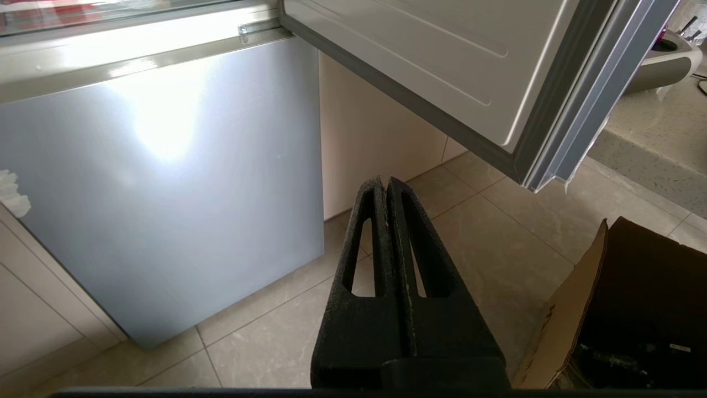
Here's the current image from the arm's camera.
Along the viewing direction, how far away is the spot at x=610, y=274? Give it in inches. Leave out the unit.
40.2

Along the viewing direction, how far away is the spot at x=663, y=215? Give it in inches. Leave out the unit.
56.2

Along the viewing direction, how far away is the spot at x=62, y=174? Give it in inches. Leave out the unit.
24.0

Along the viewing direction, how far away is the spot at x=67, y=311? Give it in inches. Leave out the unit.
34.2

